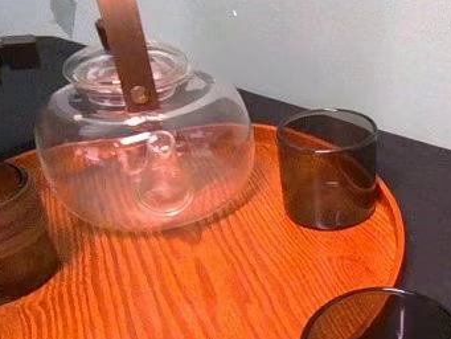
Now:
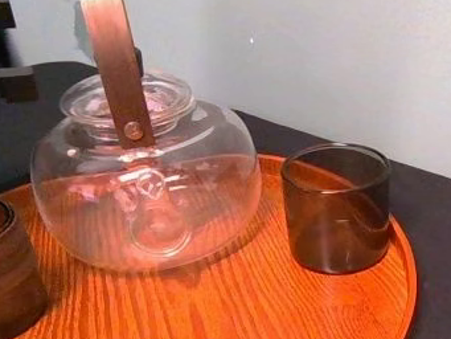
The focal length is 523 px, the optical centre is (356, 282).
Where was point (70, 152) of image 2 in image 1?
[76, 117]
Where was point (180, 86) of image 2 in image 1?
[177, 55]
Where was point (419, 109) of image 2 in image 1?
[400, 78]
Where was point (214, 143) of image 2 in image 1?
[211, 110]
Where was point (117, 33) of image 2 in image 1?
[124, 0]
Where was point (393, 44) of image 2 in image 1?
[374, 15]
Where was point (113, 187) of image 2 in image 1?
[117, 150]
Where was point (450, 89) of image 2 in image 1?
[429, 58]
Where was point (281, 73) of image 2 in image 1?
[264, 45]
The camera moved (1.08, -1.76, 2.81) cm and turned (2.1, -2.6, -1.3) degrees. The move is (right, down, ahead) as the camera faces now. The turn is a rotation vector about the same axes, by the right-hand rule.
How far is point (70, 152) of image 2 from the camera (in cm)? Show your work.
Same point in image 1: (76, 117)
Lens distortion: small
With the camera's turn undone = (76, 117) rotated by (-2.1, 2.6, 1.3) degrees = (112, 135)
Parallax in x = 112 − 70 = 42 px
Pixels from centre = 112 − 356 = -244 px
Depth = (focal length × move right − pixels from centre × move ahead) ÷ parallax = (523 × 1.08 − (-244) × 2.81) ÷ 42 = (564.84 − (-685.64)) ÷ 42 = 1250.48 ÷ 42 = 29.8 cm
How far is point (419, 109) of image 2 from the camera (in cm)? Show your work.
Same point in image 1: (400, 78)
Lens distortion: small
With the camera's turn undone = (400, 78) rotated by (-2.1, 2.6, 1.3) degrees = (428, 100)
Parallax in x = 428 − 419 = 9 px, too small to triangulate
Depth by eye ≈ 43.4 cm
